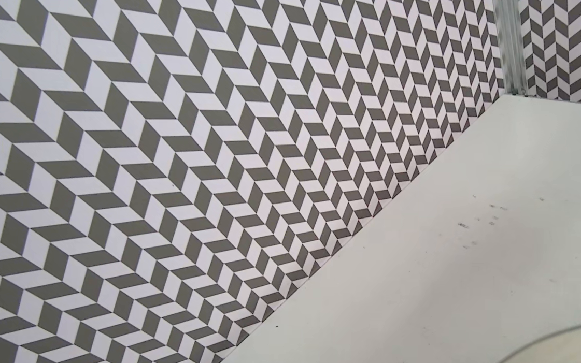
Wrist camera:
From the lens, the spot at (307,78) is about 19 inches away.
Looking through the camera, the spot at (437,37) is about 21 inches away.
The spot at (84,193) appears at a camera distance of 17 inches.
Between the spot at (440,151) and the spot at (381,342), the one closer to the camera is the spot at (381,342).
From the lens, the spot at (328,136) is about 20 inches away.
